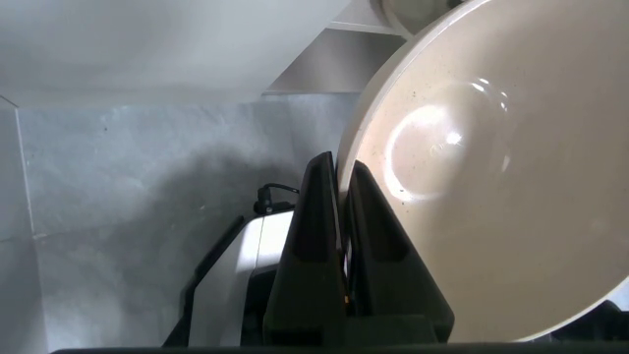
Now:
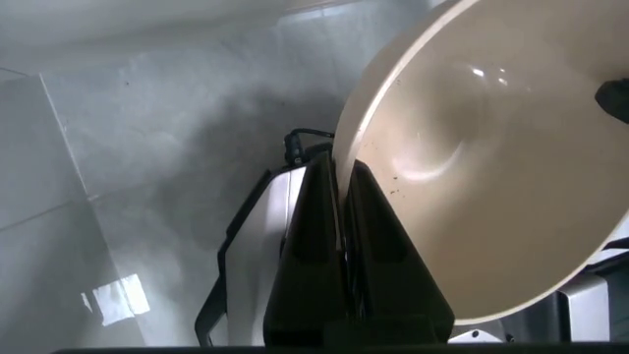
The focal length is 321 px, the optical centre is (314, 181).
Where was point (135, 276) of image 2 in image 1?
[65, 329]
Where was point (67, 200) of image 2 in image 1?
[15, 235]
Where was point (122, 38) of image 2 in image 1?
[129, 92]
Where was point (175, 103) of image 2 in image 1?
[149, 153]
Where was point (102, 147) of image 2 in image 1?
[64, 185]
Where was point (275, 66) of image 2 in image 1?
[244, 133]
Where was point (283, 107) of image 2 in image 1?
[246, 168]
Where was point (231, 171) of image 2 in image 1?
[191, 221]
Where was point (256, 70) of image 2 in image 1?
[227, 134]
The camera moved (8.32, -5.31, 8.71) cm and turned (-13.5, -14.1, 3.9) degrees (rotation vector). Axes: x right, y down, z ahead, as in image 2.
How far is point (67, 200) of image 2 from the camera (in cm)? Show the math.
Match in image 1: (15, 235)
Lens distortion: small
Without the rotation = (15, 235) rotated by (13.5, 14.1, -3.9) degrees = (141, 170)
Parallax in x = 141 - 67 = 74 px
Pixels from centre = 141 - 314 = -173 px
Depth = (focal length · move right - pixels from centre · move ahead) / parallax = (321 · 8.32 - (-173) · 8.71) / 74 = (2670.72 - (-1506.83)) / 74 = 4177.55 / 74 = 56.5 cm
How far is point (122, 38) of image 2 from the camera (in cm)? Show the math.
Match in image 1: (129, 92)
Lens distortion: small
Without the rotation = (129, 92) rotated by (13.5, 14.1, -3.9) degrees = (204, 29)
Parallax in x = 204 - 122 = 82 px
Pixels from centre = 204 - 314 = -110 px
Depth = (focal length · move right - pixels from centre · move ahead) / parallax = (321 · 8.32 - (-110) · 8.71) / 82 = (2670.72 - (-958.1)) / 82 = 3628.82 / 82 = 44.3 cm
